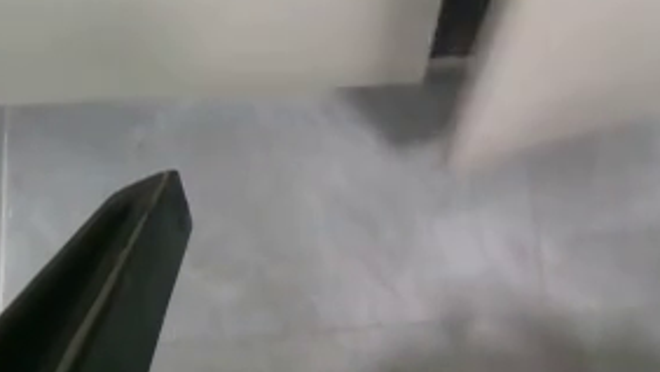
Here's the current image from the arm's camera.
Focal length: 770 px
Relative to the camera, the spot at <504, 195> sits at a depth of 79 cm.
The spot at <55, 15> appears at a camera distance of 53 cm.
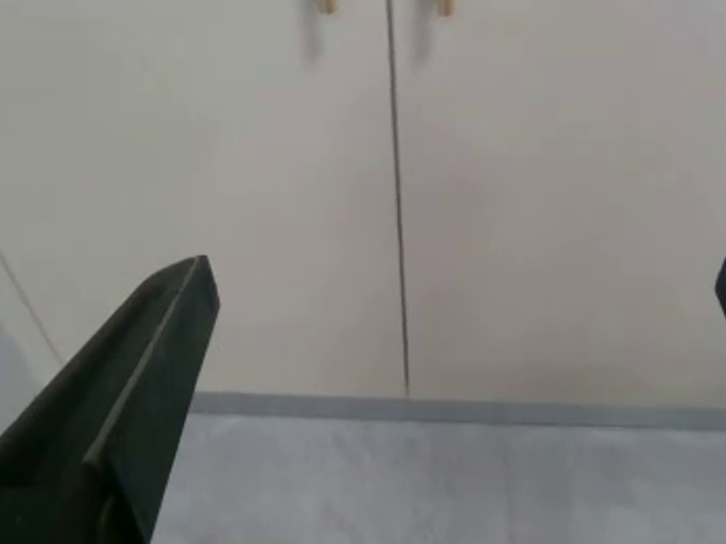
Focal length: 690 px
Relative to the camera, the spot at <241, 413> sits at a depth of 86 cm.
The spot at <164, 141> appears at a camera distance of 57 cm.
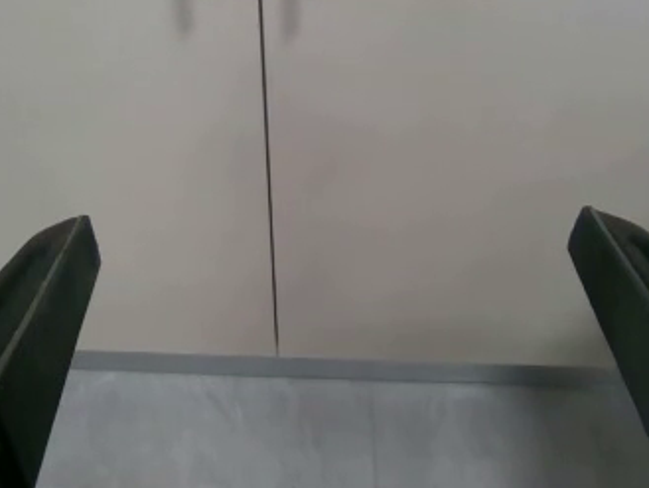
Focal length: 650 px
Relative to the camera, the spot at <492, 206> sits at a depth of 60 cm.
The spot at <492, 449> appears at a camera distance of 78 cm.
